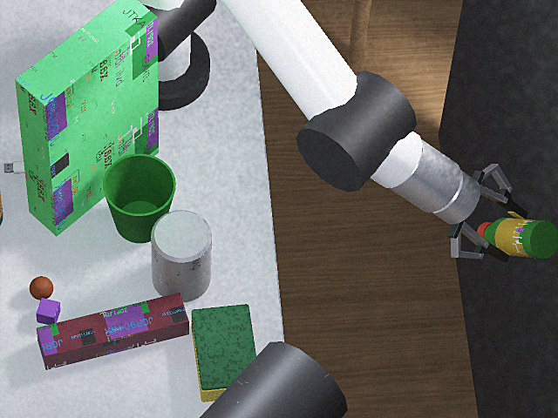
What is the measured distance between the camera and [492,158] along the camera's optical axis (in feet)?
10.956

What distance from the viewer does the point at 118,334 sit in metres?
2.775

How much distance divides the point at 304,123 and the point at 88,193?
1039 mm

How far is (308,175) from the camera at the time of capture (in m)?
3.809

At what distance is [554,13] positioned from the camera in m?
2.830

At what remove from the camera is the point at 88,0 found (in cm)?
307.4

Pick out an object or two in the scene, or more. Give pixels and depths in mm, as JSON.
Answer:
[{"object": "box", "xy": [88, 111], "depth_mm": 2718}, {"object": "bottle", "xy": [521, 237], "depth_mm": 2666}]

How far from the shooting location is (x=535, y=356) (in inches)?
121.19

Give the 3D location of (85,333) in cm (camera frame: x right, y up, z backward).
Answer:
(-23.6, -15.2, -277.4)

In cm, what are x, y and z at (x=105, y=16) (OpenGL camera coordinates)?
(-20.5, 22.7, -269.1)

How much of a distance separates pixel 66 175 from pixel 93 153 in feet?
0.149

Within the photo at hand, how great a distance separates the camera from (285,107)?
3.877m

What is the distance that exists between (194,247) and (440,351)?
0.980 meters

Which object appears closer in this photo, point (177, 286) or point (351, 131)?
point (351, 131)

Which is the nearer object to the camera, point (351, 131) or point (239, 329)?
point (351, 131)

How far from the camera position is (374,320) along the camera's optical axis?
3.672m

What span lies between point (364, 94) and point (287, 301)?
3.857 feet

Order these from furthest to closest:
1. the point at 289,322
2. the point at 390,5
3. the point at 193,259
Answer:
the point at 390,5
the point at 289,322
the point at 193,259
